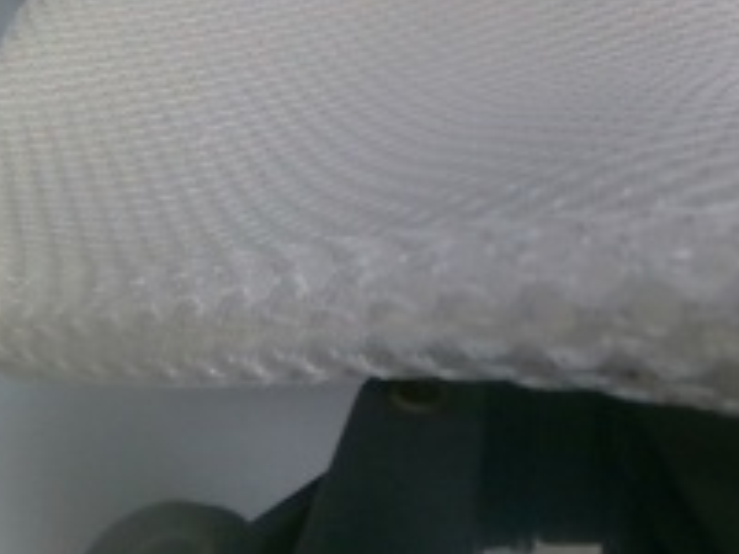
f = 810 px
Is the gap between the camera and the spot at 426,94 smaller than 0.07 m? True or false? False
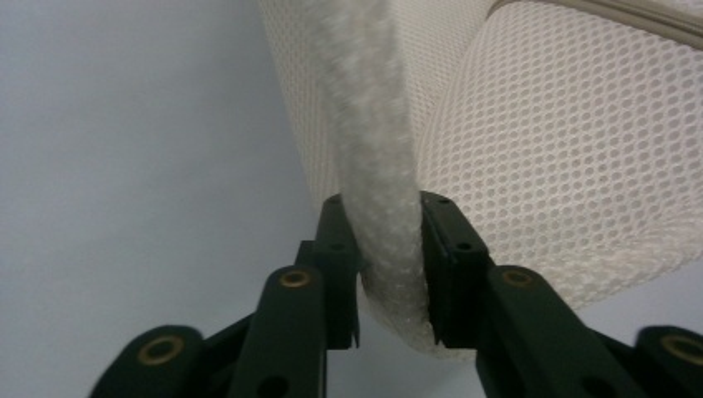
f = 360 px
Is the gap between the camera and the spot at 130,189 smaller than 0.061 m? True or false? False
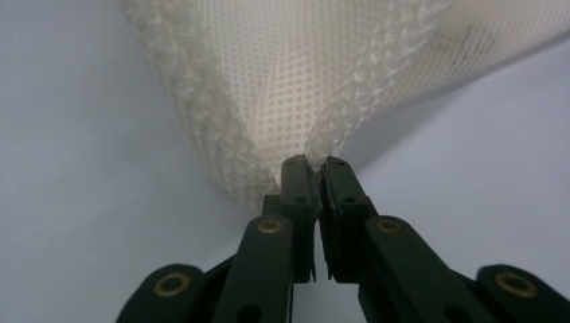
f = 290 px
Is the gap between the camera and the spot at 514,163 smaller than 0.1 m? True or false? False
